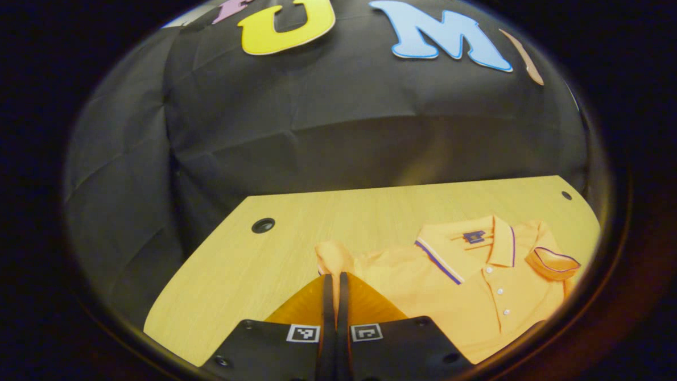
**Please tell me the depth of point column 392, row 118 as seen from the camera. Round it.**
~39cm.

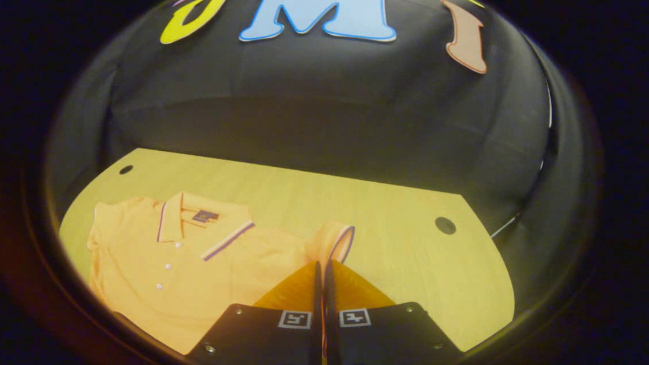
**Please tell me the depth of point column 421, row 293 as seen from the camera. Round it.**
~18cm.

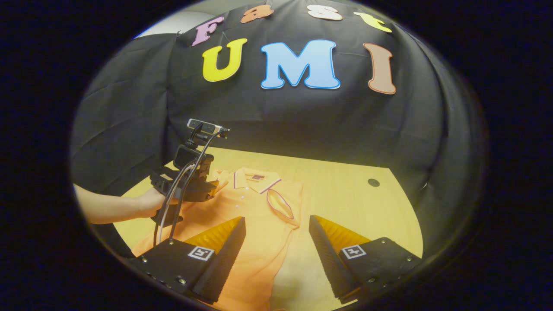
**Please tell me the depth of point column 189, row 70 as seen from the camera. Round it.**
~57cm.

